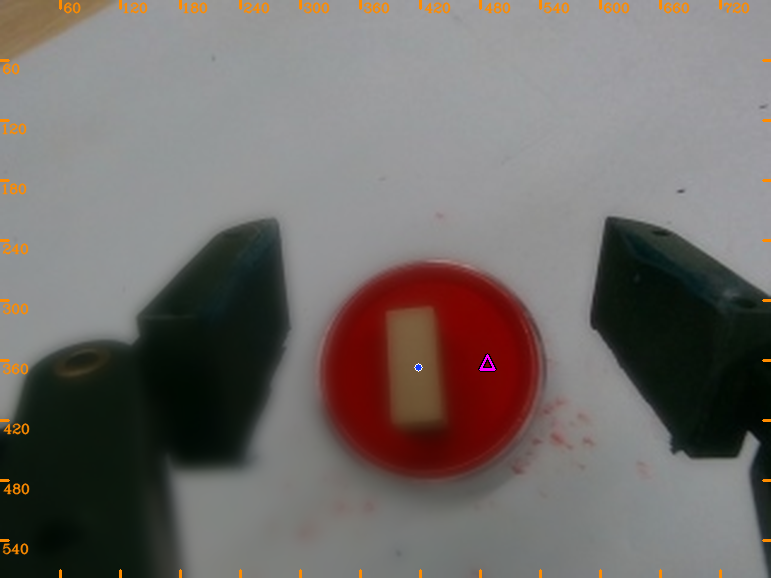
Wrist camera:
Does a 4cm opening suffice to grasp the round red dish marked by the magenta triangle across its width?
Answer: no
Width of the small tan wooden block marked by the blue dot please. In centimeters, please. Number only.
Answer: 1.7
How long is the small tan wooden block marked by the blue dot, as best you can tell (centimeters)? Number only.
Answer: 4.0
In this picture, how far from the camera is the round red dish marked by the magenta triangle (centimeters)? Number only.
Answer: 18.2
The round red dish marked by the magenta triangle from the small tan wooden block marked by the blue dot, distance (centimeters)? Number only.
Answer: 2.6
